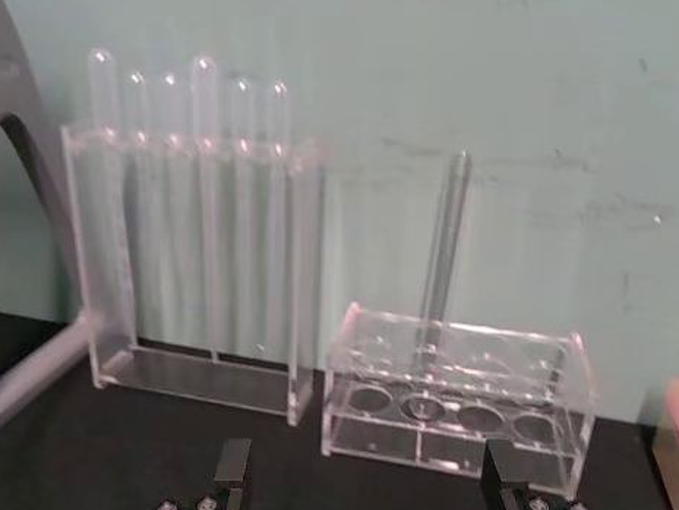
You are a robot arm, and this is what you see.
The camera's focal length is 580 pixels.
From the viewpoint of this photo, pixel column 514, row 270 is 39.4 centimetres away.
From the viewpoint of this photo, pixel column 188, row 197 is 43.2 centimetres away.
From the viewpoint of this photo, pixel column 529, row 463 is 35.6 centimetres away.
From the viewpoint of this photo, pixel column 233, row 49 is 38.8 centimetres away.
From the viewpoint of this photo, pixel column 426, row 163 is 38.3 centimetres away.
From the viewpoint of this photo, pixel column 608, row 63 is 33.7 centimetres away.
